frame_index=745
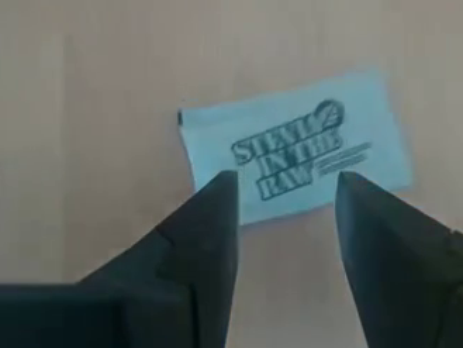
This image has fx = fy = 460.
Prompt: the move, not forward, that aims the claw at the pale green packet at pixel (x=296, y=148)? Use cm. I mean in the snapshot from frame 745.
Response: right 0.4, then up 0.8

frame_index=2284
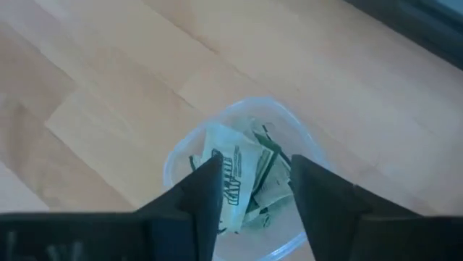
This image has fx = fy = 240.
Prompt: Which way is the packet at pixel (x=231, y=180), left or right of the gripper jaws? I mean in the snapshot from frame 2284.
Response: left

